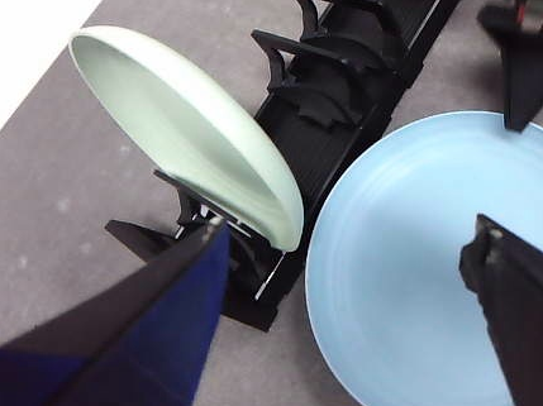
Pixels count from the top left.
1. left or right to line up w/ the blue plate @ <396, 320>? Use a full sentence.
Horizontally, the blue plate @ <396, 320> is offset from the gripper to the right.
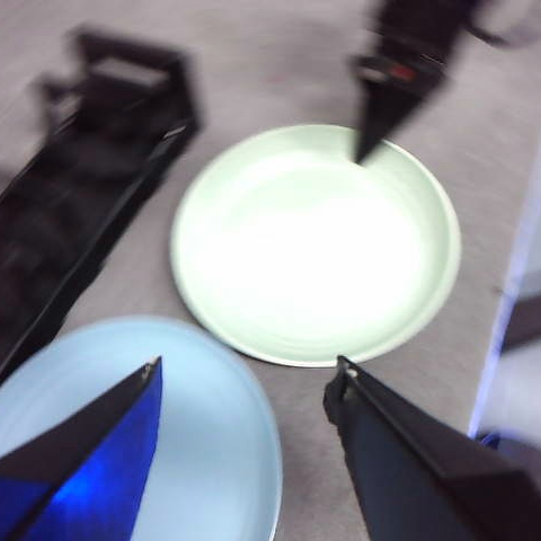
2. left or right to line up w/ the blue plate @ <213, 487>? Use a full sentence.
Horizontally, the blue plate @ <213, 487> is offset from the gripper to the left.
